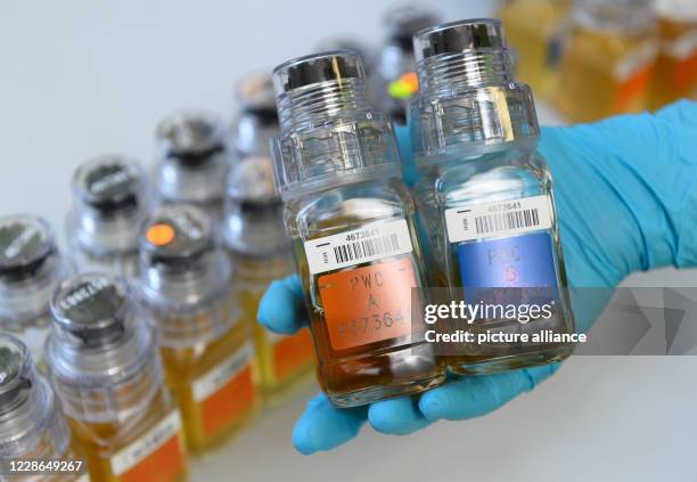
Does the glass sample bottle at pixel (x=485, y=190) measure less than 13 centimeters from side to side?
yes
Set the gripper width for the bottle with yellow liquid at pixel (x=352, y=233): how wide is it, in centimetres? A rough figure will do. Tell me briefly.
About 5 centimeters, judging by the image.
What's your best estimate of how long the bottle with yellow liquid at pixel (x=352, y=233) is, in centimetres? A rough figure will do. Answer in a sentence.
I make the bottle with yellow liquid at pixel (x=352, y=233) about 15 centimeters.
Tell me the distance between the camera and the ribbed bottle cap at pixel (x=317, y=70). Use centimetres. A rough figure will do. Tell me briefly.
Estimated at 48 centimeters.
